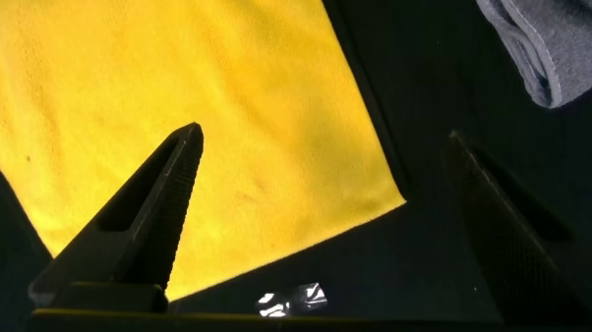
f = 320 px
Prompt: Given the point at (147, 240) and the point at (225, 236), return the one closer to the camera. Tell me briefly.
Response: Closer: the point at (147, 240)

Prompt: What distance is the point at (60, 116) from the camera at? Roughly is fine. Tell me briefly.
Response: 24 cm from the camera.

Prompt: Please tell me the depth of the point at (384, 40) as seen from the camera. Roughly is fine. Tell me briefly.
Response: Looks like 22 cm.

